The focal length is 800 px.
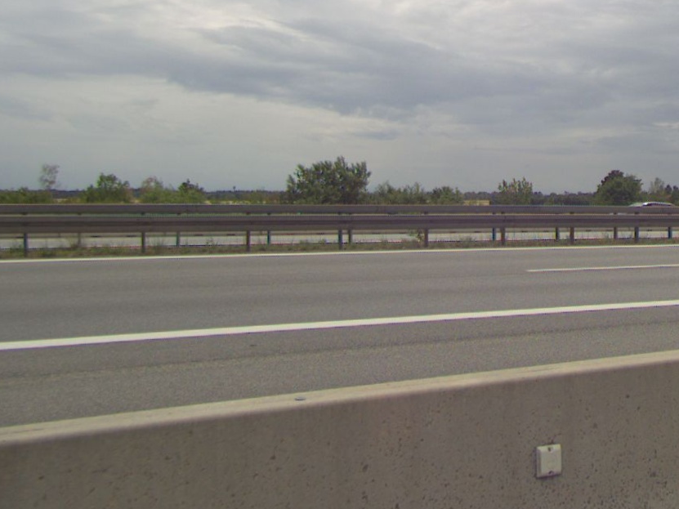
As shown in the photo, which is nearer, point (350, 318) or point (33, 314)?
point (350, 318)

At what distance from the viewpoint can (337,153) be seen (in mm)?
53125

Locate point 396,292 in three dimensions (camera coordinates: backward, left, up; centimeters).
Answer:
(-1024, -73, -46)

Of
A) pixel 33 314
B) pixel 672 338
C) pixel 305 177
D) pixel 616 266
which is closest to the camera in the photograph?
pixel 672 338

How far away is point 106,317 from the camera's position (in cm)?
885

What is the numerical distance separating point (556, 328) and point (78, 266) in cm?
812

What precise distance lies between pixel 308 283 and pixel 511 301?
2.92m

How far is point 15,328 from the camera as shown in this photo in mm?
8274

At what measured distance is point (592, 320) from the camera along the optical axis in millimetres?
8304

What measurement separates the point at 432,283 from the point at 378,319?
2.64 m

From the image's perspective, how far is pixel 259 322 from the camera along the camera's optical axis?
8401 millimetres

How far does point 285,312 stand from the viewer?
869 centimetres

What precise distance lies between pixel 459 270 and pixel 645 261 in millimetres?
3729

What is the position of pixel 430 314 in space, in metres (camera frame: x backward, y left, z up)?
(-8.69, -0.98, -0.63)

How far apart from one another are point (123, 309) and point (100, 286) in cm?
185

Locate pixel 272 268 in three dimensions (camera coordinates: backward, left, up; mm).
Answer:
(-12937, 981, -194)

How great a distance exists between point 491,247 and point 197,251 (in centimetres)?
563

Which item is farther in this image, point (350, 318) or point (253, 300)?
point (253, 300)

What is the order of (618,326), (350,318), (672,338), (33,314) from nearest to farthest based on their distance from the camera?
(672,338) → (618,326) → (350,318) → (33,314)

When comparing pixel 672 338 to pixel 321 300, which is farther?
pixel 321 300

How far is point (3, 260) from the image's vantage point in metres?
14.1

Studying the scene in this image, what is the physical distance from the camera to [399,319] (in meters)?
8.48

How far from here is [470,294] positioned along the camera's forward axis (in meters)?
9.93
